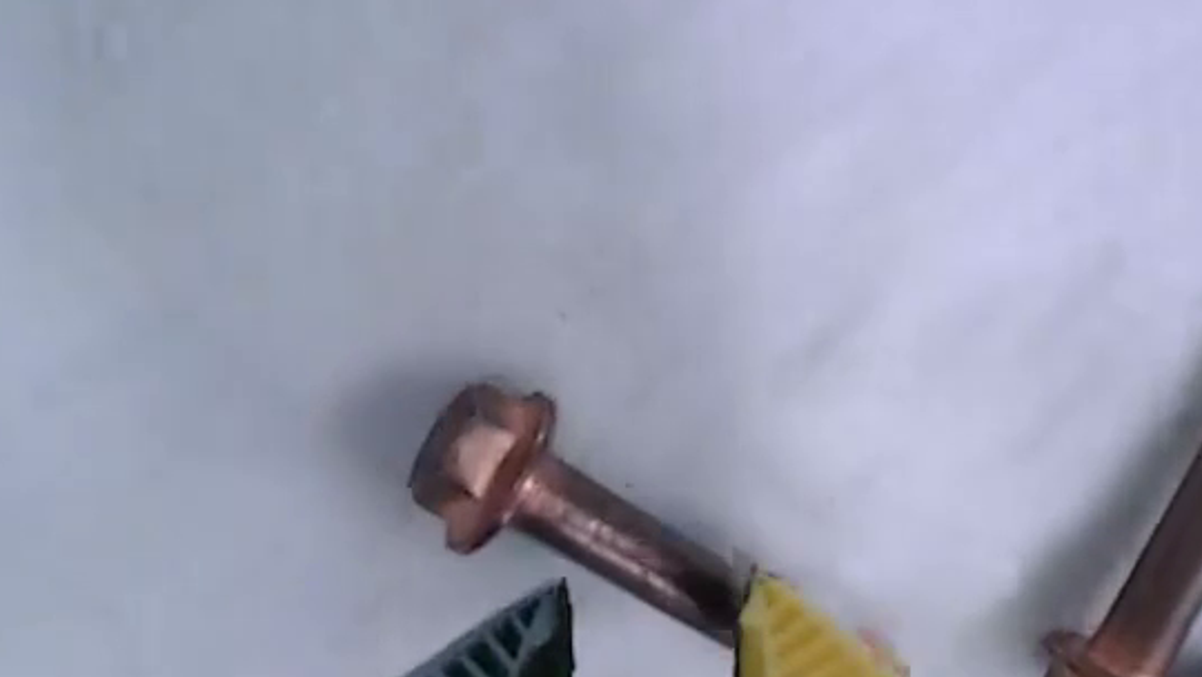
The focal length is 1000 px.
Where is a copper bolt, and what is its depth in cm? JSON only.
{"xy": [559, 506], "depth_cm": 13.6}
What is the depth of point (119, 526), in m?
0.133
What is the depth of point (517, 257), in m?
0.128
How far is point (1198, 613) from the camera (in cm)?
14.9
